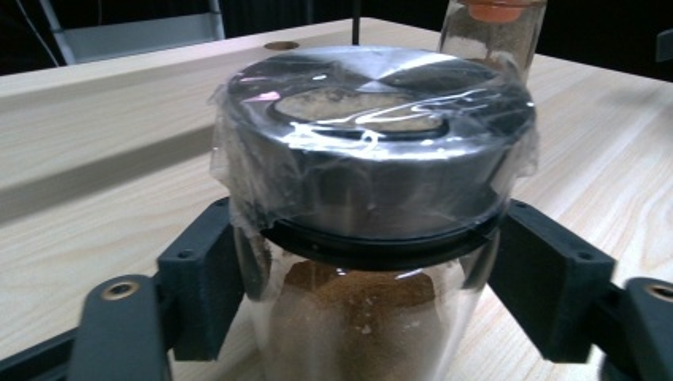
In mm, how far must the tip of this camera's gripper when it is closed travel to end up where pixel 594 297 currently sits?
63

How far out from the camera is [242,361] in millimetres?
123

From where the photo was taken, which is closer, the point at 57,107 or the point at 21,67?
the point at 57,107

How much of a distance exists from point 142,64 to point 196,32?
157.4 cm

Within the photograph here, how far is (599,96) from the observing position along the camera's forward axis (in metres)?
0.362

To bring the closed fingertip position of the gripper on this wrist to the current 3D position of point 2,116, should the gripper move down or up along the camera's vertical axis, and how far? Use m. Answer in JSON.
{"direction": "up", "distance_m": 0.070}

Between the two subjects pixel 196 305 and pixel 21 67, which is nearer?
pixel 196 305

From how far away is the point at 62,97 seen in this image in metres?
0.329

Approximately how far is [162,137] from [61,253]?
4.87 inches

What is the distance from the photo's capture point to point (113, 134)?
0.881 feet

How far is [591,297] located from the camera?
6.8cm

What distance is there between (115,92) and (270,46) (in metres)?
0.235

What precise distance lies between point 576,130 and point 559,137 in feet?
0.088

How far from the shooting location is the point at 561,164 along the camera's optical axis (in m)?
0.244

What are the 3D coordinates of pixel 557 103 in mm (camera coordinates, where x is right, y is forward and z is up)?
(220, 340, 86)

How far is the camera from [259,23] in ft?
6.546

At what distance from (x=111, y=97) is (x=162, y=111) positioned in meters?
0.071

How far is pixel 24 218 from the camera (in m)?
0.185

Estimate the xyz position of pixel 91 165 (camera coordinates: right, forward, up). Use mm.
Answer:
(-165, 229, 17)

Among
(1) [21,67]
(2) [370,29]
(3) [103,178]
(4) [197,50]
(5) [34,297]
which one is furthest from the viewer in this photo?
(1) [21,67]

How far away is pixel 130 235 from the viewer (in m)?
0.175

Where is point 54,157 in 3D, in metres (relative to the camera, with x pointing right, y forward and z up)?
(-0.196, 0.237, 0.023)

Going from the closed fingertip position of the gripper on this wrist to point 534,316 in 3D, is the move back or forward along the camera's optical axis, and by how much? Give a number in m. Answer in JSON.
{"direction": "back", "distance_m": 0.036}

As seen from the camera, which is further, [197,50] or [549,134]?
[197,50]

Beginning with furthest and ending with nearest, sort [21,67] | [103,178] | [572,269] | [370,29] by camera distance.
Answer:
[21,67], [370,29], [103,178], [572,269]

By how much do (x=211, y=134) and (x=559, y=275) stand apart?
25.6 cm

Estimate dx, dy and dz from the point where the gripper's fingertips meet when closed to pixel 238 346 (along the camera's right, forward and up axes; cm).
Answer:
(-4.3, 0.4, -4.6)
